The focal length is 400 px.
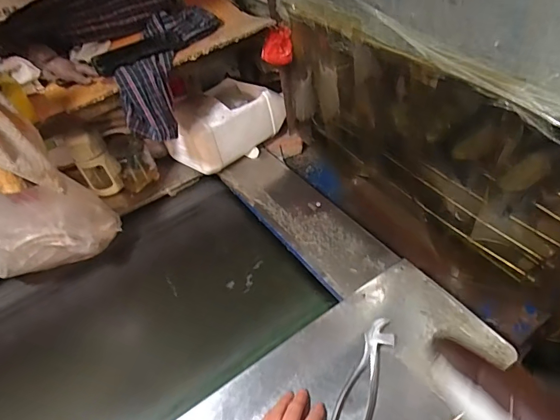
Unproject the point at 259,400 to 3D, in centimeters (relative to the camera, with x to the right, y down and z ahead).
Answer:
(-2.7, 26.0, 55.5)

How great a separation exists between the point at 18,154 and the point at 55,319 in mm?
323

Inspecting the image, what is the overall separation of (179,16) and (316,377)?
73.3cm

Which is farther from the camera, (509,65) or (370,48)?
(370,48)

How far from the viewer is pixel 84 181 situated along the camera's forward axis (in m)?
0.997

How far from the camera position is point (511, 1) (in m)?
0.424

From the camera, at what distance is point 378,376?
55.0cm

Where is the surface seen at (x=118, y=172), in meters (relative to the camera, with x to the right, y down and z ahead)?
(-0.358, -0.083, 0.937)

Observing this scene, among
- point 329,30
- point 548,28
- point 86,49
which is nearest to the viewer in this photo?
point 548,28

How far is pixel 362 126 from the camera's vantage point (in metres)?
0.829

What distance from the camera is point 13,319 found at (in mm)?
767

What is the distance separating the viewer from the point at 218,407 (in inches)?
21.76

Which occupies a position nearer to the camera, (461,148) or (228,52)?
(461,148)

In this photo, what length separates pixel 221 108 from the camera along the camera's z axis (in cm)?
89.5

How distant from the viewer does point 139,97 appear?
72.3cm

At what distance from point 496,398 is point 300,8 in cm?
70.5

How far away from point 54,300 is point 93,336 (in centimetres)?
11.8

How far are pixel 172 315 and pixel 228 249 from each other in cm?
15.6

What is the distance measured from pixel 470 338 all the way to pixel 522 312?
6.40 inches

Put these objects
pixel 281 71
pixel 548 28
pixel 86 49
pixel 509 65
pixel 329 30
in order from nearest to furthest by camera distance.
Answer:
1. pixel 548 28
2. pixel 509 65
3. pixel 329 30
4. pixel 86 49
5. pixel 281 71

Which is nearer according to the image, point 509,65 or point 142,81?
point 509,65

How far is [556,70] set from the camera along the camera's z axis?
0.423 meters

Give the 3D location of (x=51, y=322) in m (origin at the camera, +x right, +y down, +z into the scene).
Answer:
(-0.402, 0.201, 0.754)
